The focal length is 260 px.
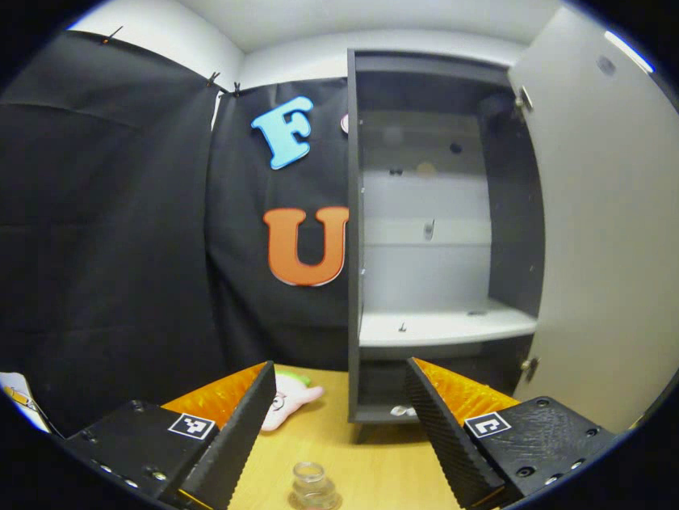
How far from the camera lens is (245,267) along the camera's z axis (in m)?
0.84

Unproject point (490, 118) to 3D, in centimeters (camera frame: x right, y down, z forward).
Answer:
(38.8, -39.9, 49.3)

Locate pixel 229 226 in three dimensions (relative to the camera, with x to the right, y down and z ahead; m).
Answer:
(-0.384, -0.111, 0.840)

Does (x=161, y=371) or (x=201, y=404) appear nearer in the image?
(x=201, y=404)

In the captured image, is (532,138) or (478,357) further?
(478,357)

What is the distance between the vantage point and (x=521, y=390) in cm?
33.4

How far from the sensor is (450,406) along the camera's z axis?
8.8cm

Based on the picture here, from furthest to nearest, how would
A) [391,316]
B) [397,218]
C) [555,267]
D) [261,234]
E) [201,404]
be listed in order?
[261,234] → [397,218] → [391,316] → [555,267] → [201,404]

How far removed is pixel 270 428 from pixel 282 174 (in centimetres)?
88.6

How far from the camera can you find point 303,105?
2.946 feet

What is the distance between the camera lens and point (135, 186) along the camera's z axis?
0.60 m

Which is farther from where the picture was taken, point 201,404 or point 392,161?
point 392,161

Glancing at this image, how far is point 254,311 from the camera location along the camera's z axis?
2.753 ft

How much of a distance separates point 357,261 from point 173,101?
0.99 m

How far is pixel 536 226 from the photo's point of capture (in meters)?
0.38

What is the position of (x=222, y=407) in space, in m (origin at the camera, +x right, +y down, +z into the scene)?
(-0.052, 0.077, 0.087)

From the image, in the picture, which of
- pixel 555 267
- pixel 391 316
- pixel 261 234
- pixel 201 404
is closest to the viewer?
pixel 201 404

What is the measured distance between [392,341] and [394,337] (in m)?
0.01

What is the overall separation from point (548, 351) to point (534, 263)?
0.19 metres

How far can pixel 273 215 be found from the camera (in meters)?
0.83

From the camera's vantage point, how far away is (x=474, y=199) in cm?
57.7

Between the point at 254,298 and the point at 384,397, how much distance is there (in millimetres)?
571

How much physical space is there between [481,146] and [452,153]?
10.0 cm
